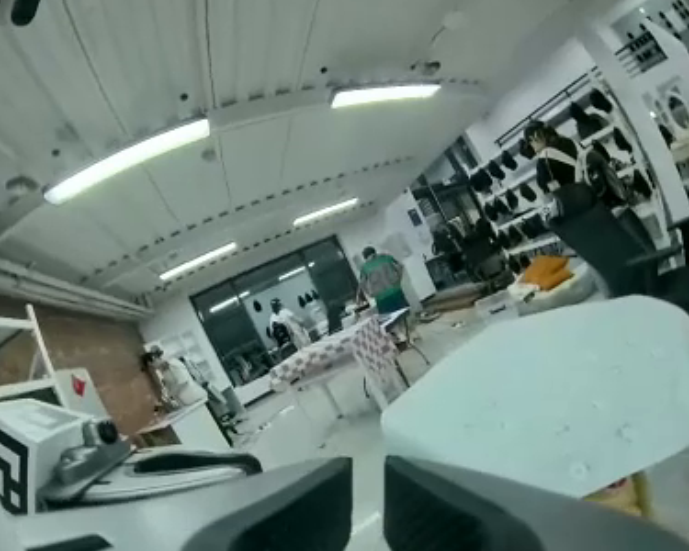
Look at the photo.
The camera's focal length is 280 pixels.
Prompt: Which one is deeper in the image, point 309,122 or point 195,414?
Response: point 309,122

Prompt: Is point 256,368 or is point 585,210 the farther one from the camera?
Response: point 256,368

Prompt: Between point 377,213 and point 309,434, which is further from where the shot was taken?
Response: point 377,213

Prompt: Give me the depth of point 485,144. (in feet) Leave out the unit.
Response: 24.7

